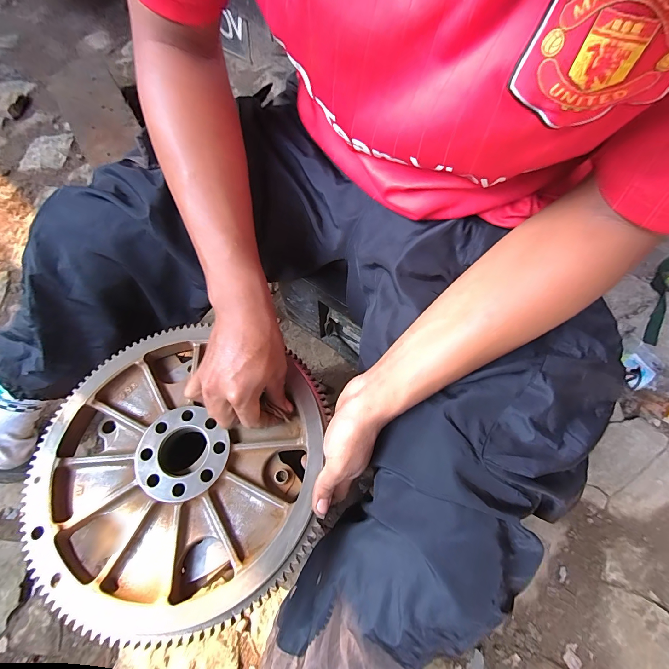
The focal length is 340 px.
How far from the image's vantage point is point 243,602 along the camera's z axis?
0.986 feet

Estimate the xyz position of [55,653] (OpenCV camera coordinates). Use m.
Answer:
(-0.423, 0.483, 0.510)

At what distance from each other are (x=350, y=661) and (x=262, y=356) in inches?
12.23

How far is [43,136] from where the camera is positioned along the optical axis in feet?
3.23

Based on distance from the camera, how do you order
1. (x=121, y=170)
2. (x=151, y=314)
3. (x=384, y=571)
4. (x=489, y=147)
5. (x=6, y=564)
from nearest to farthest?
(x=489, y=147)
(x=384, y=571)
(x=121, y=170)
(x=151, y=314)
(x=6, y=564)

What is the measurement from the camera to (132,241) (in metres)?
0.40

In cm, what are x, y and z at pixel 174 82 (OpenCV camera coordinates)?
(-13.6, -21.4, 28.6)

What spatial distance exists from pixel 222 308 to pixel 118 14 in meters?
1.50

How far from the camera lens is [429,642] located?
0.29 metres

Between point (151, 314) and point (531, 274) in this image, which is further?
point (151, 314)

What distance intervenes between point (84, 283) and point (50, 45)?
54.57 inches

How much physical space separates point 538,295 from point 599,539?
0.54 meters

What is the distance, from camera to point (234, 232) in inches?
12.51

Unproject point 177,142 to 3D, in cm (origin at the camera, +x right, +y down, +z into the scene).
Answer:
(-13.7, -16.8, 29.4)

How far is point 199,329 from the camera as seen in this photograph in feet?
1.44

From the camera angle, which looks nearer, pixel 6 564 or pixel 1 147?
pixel 6 564

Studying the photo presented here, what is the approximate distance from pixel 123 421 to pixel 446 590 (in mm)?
368

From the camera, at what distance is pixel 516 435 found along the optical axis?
29.7 cm

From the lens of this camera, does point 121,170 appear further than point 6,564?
No

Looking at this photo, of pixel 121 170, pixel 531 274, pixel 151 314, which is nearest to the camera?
pixel 531 274

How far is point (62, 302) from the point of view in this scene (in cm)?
44.0

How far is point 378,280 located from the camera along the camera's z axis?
0.36 meters

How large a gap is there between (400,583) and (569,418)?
214mm
